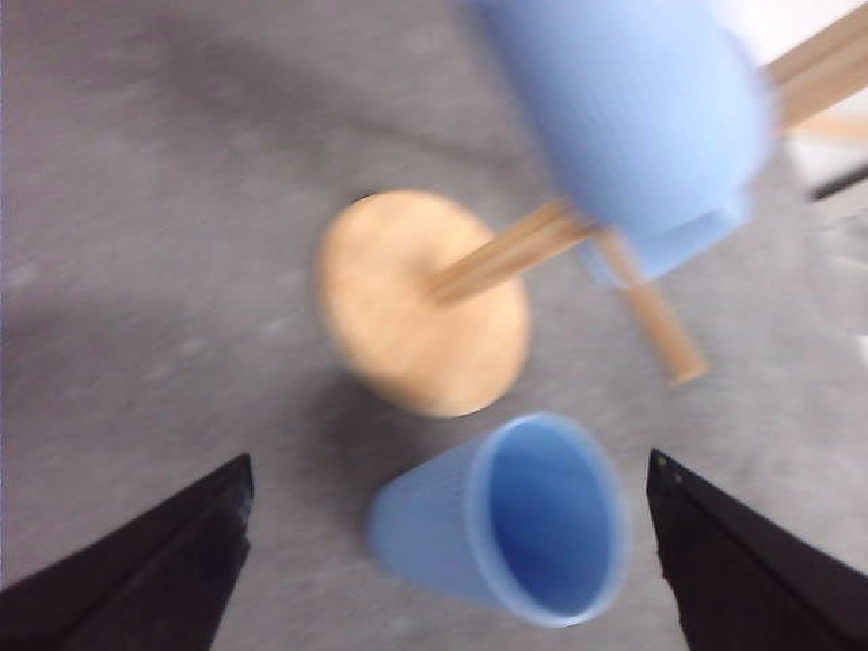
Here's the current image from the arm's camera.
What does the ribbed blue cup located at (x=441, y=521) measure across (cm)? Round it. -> 11 cm
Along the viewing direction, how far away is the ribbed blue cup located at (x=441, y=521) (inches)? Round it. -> Depth: 10 in.
